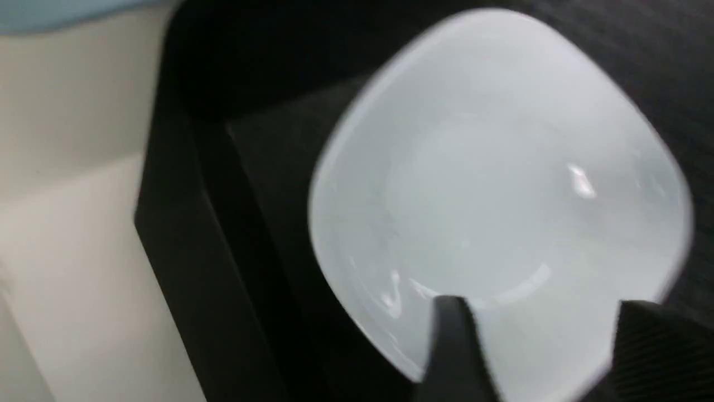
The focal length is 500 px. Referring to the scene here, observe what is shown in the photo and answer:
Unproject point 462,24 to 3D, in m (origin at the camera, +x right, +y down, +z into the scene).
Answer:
(0.034, -0.060, 0.167)

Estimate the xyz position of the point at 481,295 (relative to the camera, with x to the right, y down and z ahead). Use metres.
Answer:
(0.046, 0.033, 0.190)

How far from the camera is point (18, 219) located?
0.582ft

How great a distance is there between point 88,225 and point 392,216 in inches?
4.28

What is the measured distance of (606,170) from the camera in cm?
18.6

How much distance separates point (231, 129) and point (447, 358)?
0.125m

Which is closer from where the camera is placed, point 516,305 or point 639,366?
point 639,366

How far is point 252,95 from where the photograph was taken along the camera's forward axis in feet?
0.605

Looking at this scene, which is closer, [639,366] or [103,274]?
[639,366]

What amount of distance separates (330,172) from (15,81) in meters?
0.117

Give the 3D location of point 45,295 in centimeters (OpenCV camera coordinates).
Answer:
(-11.1, 3.1, 17.9)

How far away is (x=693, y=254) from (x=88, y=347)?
243 millimetres

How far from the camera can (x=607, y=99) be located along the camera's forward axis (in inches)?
6.94

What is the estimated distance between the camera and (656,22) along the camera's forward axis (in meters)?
0.212

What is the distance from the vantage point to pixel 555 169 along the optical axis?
191 millimetres

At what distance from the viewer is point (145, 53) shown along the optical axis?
0.183 metres

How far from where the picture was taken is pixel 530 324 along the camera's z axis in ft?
0.625

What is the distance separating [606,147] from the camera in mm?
183

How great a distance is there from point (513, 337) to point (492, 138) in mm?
75

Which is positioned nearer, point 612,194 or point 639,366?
point 639,366

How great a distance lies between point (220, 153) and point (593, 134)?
13.4 centimetres
